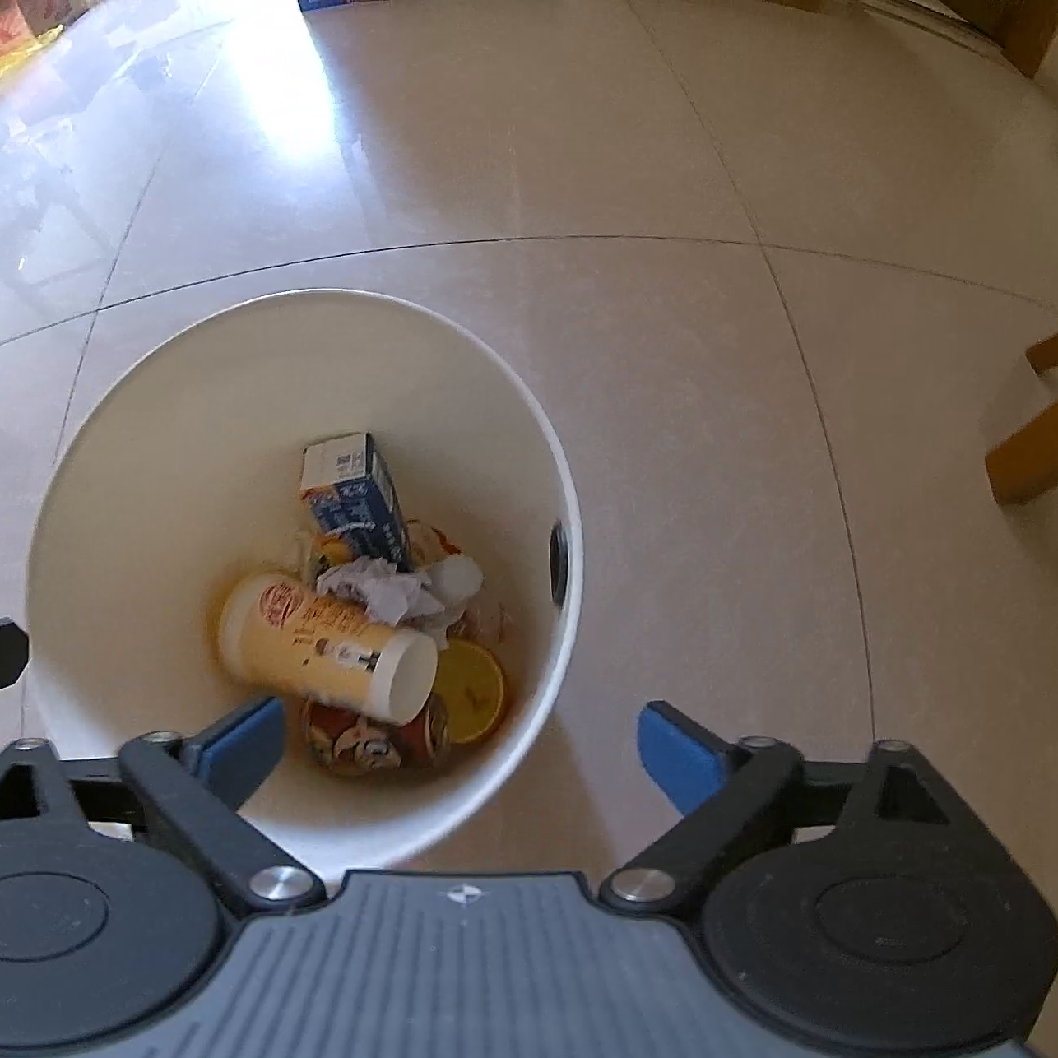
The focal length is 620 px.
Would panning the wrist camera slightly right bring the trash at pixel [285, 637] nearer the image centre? no
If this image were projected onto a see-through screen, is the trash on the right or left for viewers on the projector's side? left
